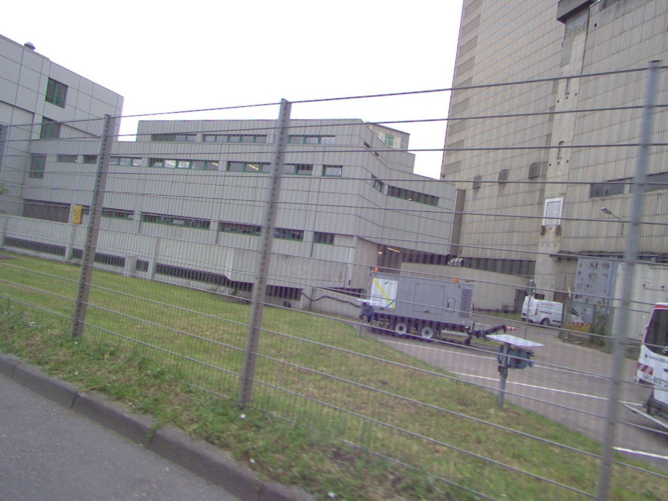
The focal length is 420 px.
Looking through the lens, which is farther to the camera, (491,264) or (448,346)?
(491,264)

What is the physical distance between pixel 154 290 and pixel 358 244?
38.8ft

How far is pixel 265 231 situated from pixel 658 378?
7.90 metres

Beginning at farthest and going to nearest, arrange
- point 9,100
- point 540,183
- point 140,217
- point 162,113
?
point 9,100 → point 140,217 → point 162,113 → point 540,183

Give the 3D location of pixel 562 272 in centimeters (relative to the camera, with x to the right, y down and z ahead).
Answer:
(2031, 185, 3598)

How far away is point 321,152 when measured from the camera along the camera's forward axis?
10.6 ft

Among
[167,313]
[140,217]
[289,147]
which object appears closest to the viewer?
[289,147]

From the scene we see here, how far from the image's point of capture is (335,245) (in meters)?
25.4

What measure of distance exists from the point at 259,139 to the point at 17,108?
45.1 m

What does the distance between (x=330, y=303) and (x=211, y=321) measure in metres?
10.3

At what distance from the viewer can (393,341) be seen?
14346 millimetres

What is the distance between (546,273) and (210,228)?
29.8 meters

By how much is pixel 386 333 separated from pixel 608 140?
1487cm

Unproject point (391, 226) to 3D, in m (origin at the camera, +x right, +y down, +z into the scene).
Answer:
(4.05, -1.61, 29.15)

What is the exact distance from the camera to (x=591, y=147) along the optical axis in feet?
7.44

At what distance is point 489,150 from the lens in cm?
256

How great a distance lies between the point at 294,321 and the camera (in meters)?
14.0

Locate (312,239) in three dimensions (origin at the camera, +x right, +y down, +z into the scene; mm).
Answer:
(-1315, -644, 25888)

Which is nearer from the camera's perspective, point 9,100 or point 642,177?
point 642,177

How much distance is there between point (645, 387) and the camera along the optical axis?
7.63 m

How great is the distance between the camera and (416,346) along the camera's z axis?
13972 millimetres

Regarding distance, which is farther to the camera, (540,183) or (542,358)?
(542,358)

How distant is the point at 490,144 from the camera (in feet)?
8.16
